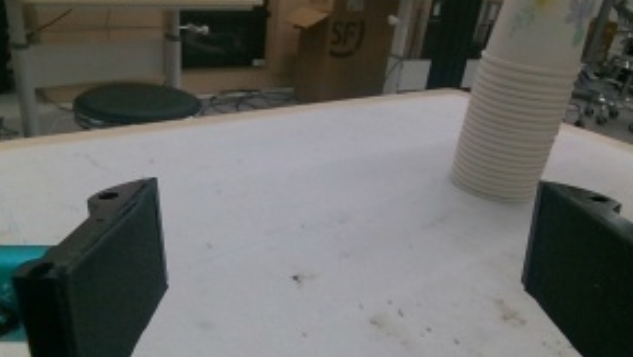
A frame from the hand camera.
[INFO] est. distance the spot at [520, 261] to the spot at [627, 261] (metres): 0.249
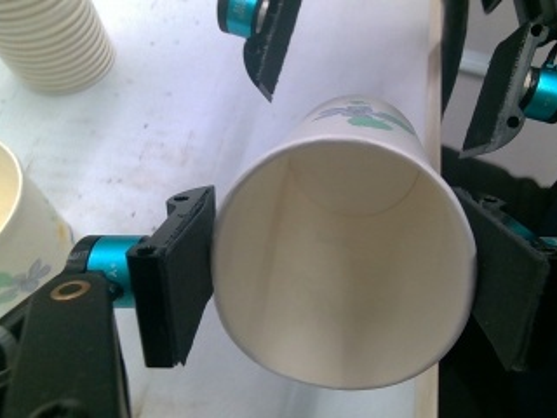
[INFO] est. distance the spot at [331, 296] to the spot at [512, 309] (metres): 0.057
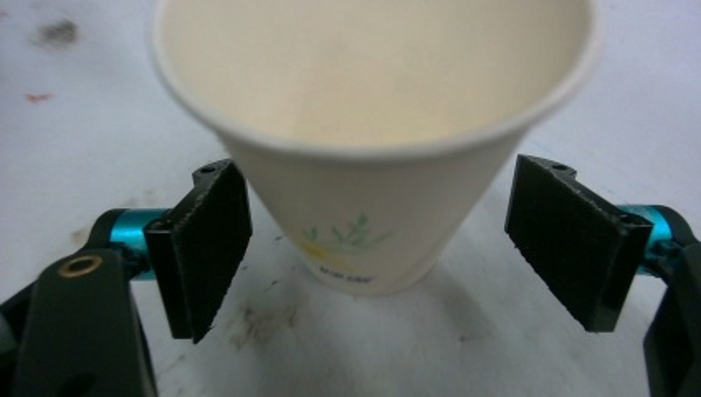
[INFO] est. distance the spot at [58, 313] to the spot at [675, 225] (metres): 0.109
